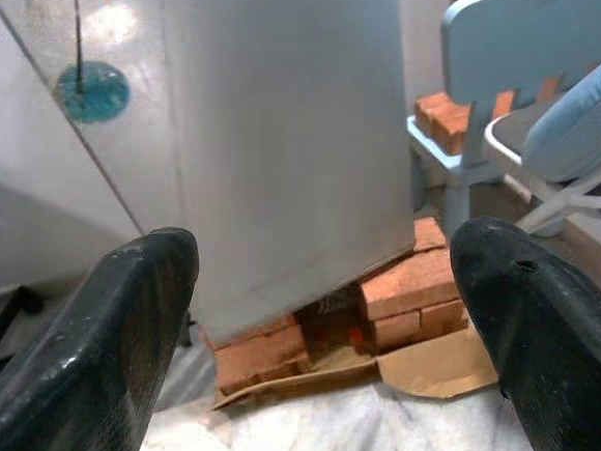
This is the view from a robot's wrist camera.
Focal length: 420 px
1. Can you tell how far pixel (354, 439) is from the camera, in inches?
32.1in from the camera.
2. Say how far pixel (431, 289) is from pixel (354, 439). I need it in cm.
roughly 32.6cm
